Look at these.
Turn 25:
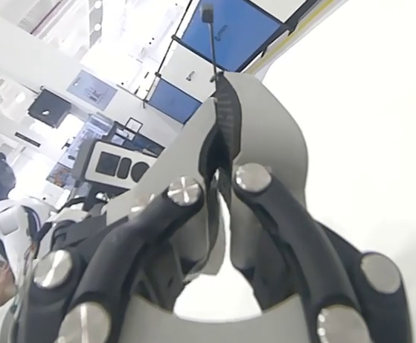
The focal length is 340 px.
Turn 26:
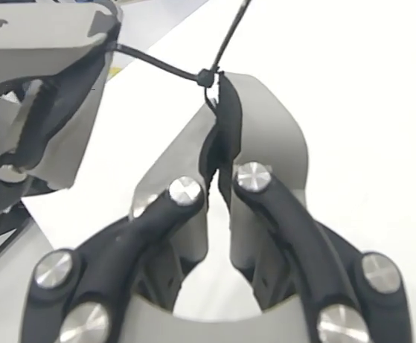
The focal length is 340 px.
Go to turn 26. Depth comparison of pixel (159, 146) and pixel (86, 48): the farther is pixel (159, 146).
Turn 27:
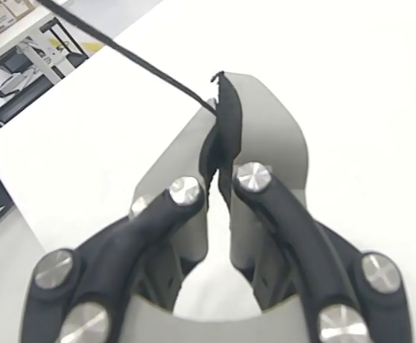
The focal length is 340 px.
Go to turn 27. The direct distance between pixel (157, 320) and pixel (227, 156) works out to 4.9 cm.
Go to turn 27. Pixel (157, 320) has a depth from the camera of 7.1 cm.
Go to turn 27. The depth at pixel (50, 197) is 38.7 cm.
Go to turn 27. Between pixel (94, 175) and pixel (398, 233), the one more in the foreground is pixel (398, 233).
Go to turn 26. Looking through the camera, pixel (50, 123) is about 9.8 cm away.
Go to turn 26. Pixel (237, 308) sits 24.7 cm from the camera.
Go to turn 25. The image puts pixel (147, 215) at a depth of 8.8 cm.
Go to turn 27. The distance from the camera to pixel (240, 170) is 8.7 cm.
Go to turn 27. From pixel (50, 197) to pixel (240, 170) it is 34.7 cm.
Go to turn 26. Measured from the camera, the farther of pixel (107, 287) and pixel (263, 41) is pixel (263, 41).
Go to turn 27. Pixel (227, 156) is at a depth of 10.4 cm.
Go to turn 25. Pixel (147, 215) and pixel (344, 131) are 32.4 cm apart.
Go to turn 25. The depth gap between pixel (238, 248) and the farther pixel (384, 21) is 27.1 cm.
